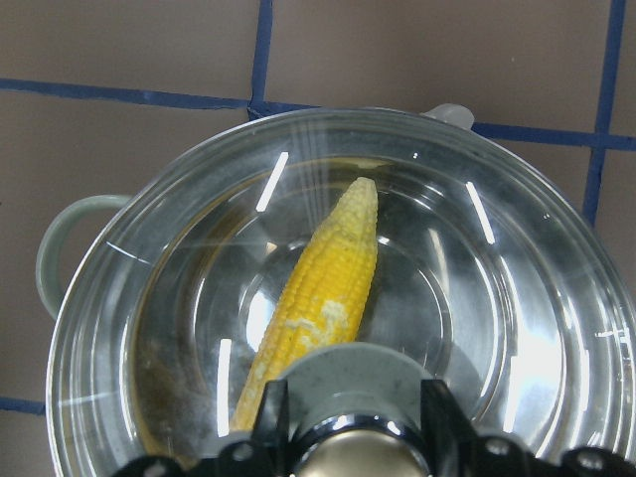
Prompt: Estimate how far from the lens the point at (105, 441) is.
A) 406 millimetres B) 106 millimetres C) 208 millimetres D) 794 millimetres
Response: C) 208 millimetres

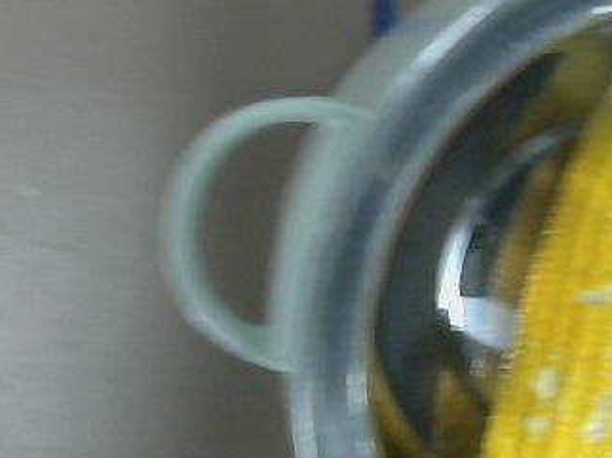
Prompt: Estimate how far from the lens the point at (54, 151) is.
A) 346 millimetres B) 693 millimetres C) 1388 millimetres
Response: A) 346 millimetres

